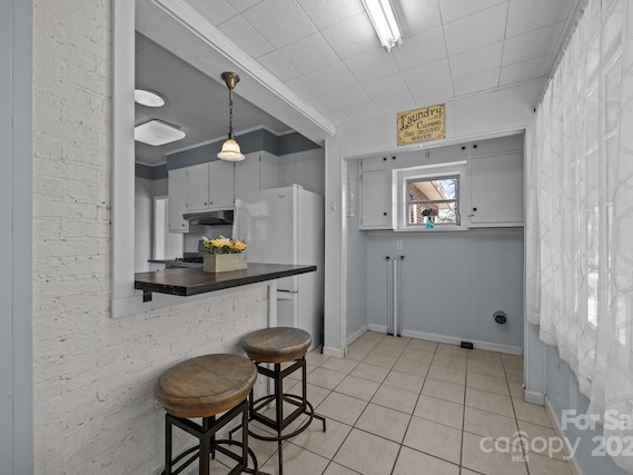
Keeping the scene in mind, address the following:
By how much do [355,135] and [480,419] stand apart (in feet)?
9.02

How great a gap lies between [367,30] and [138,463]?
274cm

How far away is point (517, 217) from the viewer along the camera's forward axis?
2746 millimetres

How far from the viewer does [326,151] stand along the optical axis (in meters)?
3.12

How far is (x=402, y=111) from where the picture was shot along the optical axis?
2.73 metres

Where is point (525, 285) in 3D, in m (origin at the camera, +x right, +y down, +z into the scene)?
(1.70, 0.39, 2.17)

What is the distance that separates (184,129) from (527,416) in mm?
4653

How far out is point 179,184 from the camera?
176 inches

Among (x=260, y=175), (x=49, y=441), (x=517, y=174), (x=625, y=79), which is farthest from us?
(x=260, y=175)

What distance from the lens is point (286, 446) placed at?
1.67 metres

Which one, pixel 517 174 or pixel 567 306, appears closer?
pixel 567 306

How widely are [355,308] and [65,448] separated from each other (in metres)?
2.79

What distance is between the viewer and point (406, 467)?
1.51 metres

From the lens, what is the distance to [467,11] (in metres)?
1.57

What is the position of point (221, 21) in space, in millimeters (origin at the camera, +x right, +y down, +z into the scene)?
(-578, -1327, 1675)

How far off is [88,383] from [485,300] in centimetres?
347

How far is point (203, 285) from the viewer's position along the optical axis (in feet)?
3.52

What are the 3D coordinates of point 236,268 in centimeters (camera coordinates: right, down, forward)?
(-46, 18, 158)

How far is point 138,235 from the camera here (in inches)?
193

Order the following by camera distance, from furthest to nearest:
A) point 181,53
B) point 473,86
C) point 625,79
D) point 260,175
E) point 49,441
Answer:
1. point 260,175
2. point 473,86
3. point 181,53
4. point 49,441
5. point 625,79

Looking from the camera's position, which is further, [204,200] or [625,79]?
[204,200]

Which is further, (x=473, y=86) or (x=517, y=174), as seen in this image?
(x=517, y=174)

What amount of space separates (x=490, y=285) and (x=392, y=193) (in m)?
1.54
